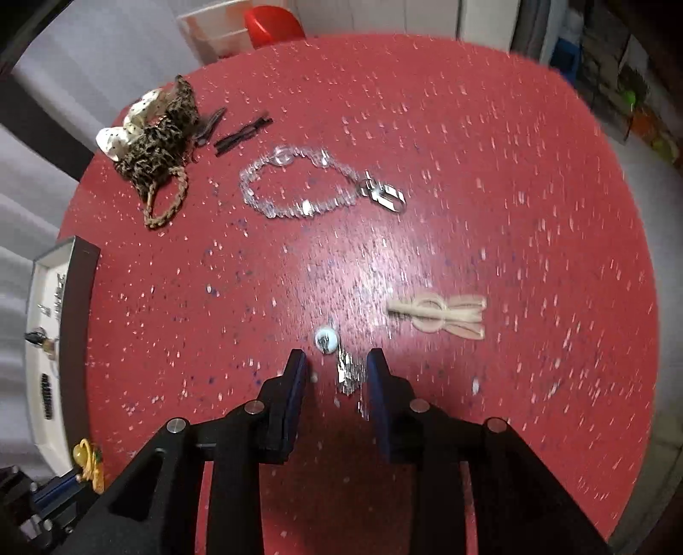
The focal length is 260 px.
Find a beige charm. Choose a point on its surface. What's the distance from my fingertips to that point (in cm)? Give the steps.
Where the fingertips would meet: at (336, 362), depth ≈ 12.9 cm
Beige charm: at (459, 315), depth ≈ 12.3 cm
Forward = object depth - fingertip depth = 12.3 - 12.9 = -0.6 cm
Right of the fingertips ≈ 6.3 cm
Down from the fingertips ≈ -2.4 cm
Straight-line distance = √(forward² + right² + down²) = √((-0.6)² + 6.3² + (-2.4)²) = 6.8 cm
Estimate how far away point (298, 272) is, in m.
0.143
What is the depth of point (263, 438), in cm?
6.9
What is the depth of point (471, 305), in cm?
12.4
